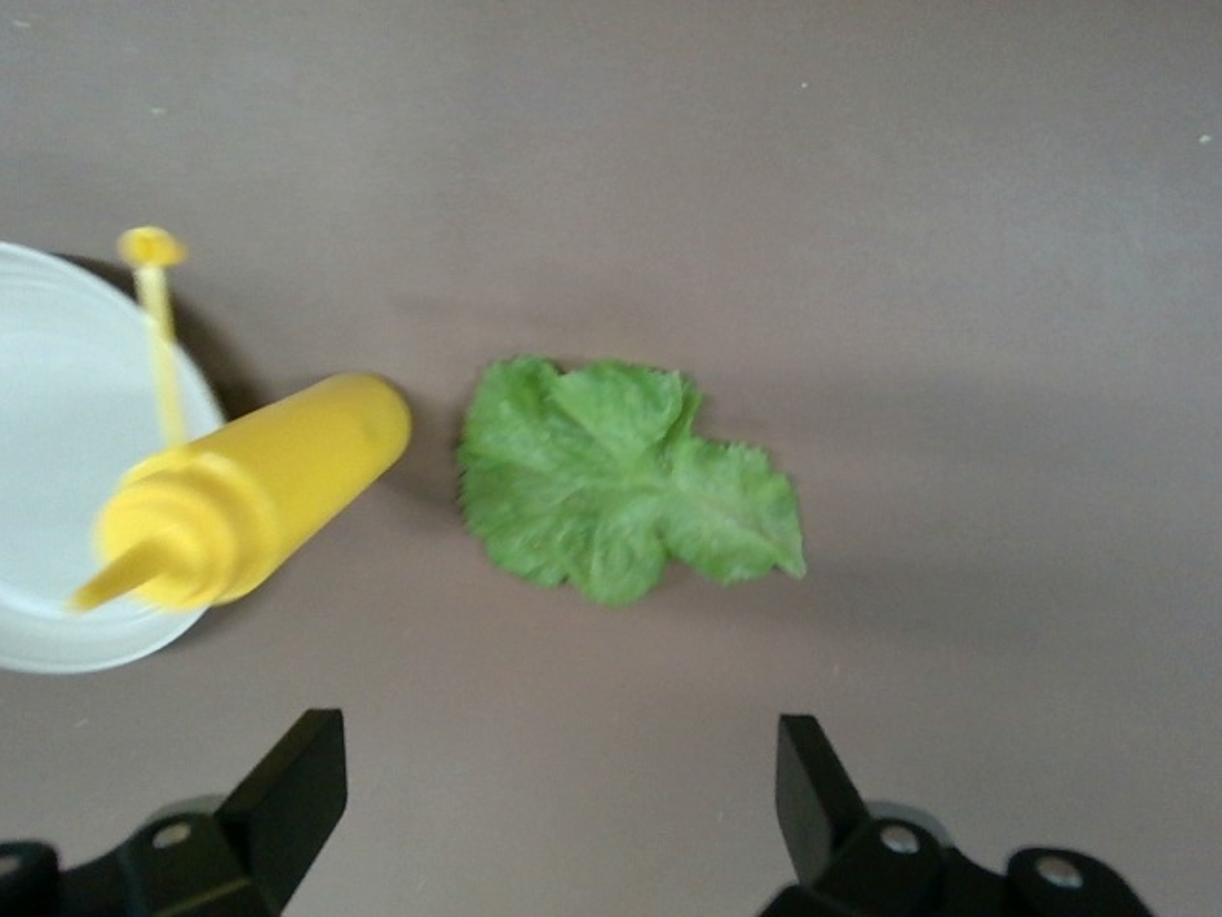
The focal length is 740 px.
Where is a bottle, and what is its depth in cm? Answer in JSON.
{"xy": [210, 514], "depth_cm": 19.5}
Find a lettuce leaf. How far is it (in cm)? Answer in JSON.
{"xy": [592, 486], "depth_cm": 33.5}
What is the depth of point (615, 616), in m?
0.37
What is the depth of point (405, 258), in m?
0.32
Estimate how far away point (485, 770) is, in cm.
39.2
